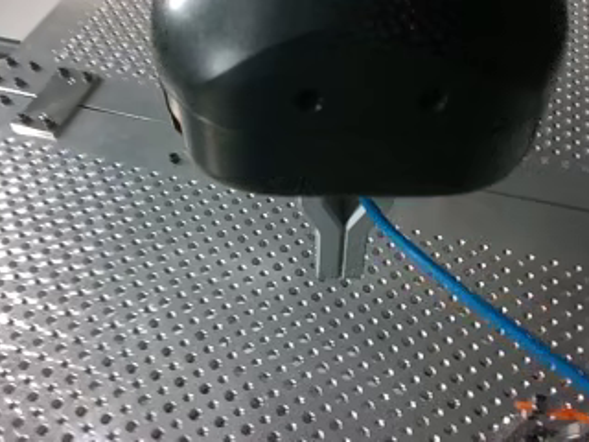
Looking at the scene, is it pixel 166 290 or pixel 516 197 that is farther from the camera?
pixel 516 197

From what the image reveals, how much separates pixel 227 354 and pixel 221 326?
0.03m

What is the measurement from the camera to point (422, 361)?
0.43 metres

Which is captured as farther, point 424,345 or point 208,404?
point 424,345

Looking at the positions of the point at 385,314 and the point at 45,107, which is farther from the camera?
the point at 45,107

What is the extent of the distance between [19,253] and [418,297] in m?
0.35

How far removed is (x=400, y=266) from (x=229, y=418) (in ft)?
0.63

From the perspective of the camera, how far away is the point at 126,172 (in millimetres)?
553

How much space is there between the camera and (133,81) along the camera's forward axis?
2.093 feet

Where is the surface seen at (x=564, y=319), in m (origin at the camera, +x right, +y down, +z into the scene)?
(0.219, 0.080, 0.453)

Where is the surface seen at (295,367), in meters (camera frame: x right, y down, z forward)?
(0.001, 0.113, 0.428)

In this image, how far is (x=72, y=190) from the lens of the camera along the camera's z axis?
0.54 metres

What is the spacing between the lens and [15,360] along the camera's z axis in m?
0.43

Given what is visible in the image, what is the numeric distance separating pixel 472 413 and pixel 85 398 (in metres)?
0.28

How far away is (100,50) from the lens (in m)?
0.67

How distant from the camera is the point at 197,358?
43.3 cm

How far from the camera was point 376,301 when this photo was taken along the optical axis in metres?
0.47

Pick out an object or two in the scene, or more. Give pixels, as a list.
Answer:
- cable (492,319)
- orange-tabbed clip (558,413)
